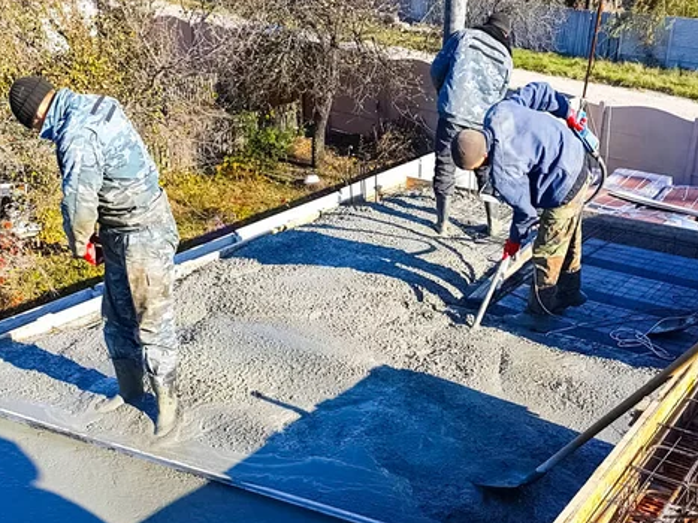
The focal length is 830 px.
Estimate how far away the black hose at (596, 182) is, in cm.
482.8
